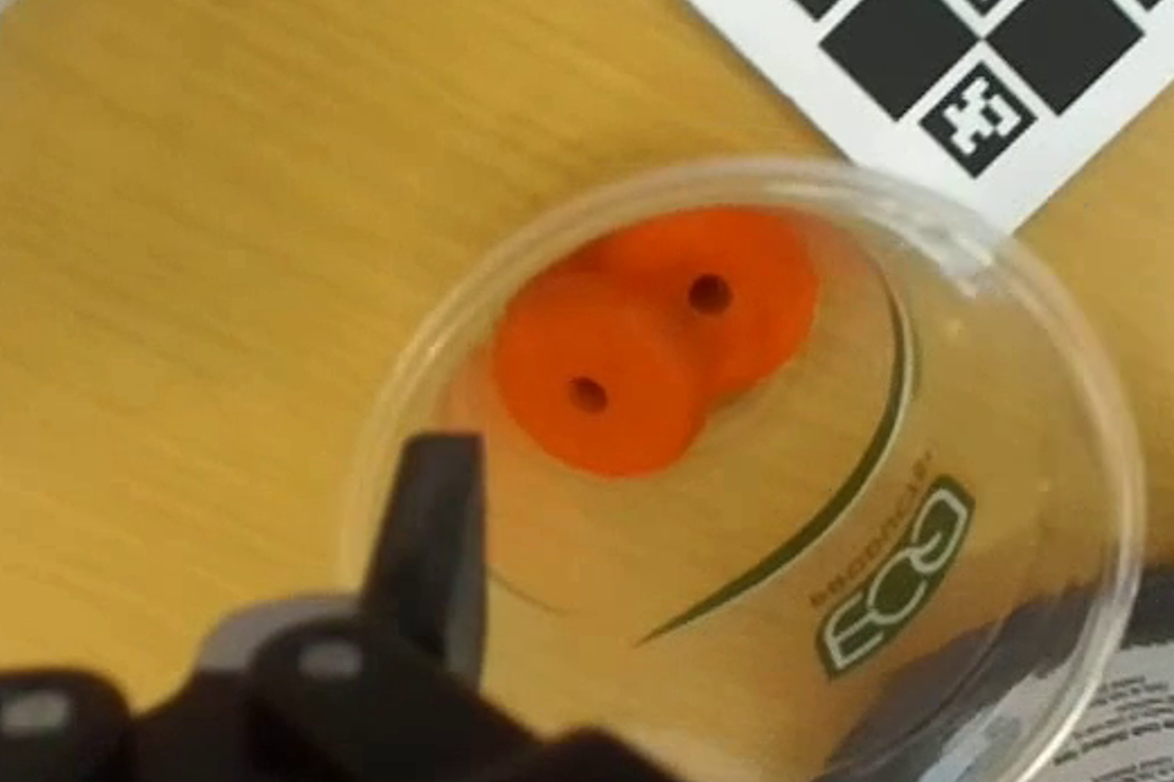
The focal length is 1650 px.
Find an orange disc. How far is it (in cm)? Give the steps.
Pixel: (600, 366)
Edges: (498, 324), (702, 426)
Size in pixels = sqrt((702 - 498)^2 + (426 - 324)^2) = 228 px
Real size ≈ 3.8 cm
Distance from the camera = focal length * real size / size in pixels = 1650 * 3.8 / 228 = 27.5 cm
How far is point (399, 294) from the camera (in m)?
0.294
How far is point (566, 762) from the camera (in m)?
0.096
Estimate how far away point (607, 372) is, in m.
0.274
